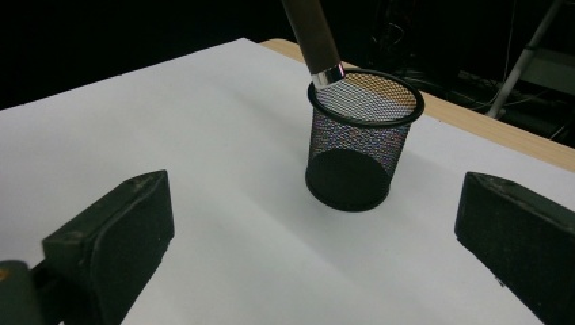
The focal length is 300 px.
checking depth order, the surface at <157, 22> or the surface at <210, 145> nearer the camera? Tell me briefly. The surface at <210, 145> is the nearer one.
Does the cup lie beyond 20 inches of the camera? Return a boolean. False
